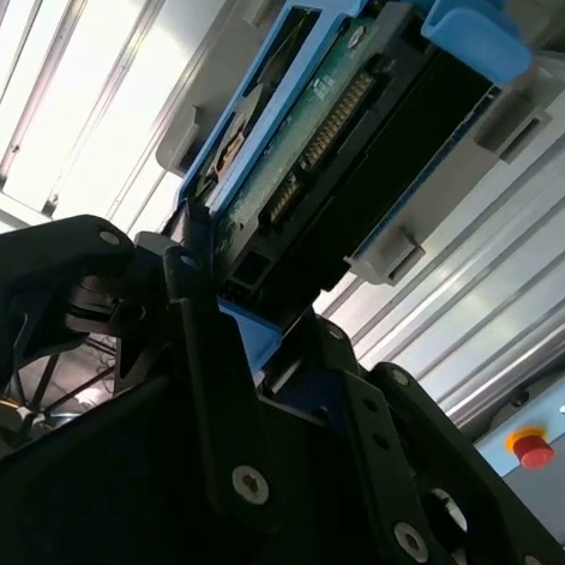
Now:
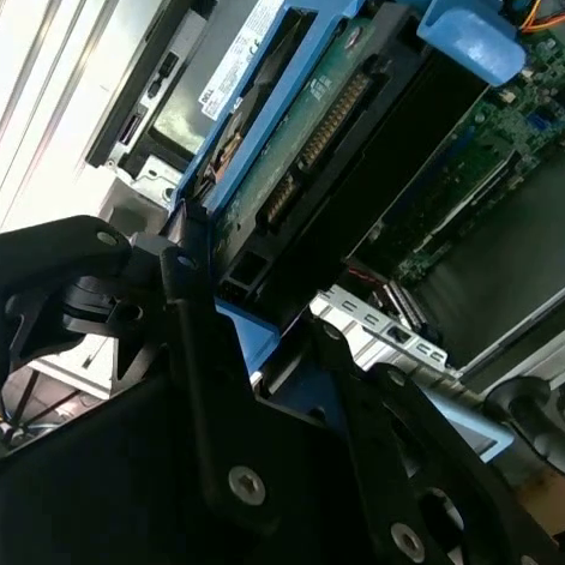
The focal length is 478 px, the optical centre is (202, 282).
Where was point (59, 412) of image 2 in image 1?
[79, 399]
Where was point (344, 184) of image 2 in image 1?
moved
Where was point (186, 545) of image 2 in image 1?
on the gripper
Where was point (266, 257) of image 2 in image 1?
moved
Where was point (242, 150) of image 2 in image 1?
moved
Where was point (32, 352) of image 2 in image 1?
on the gripper
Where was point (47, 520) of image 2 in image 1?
on the gripper
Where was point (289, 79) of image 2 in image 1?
moved
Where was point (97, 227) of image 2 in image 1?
on the gripper
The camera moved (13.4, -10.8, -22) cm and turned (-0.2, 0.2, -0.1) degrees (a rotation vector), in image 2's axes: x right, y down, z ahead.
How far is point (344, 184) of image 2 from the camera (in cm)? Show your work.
Match in image 1: it moved, so can't triangulate
Depth ≈ 11.5 cm
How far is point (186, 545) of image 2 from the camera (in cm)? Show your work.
Match in image 1: it moves with the camera, so can't triangulate
Depth ≈ 6.1 cm
